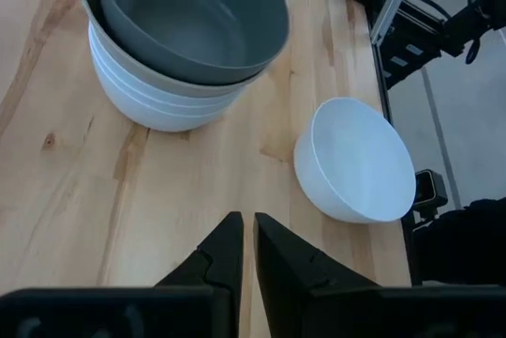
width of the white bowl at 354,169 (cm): 15.5
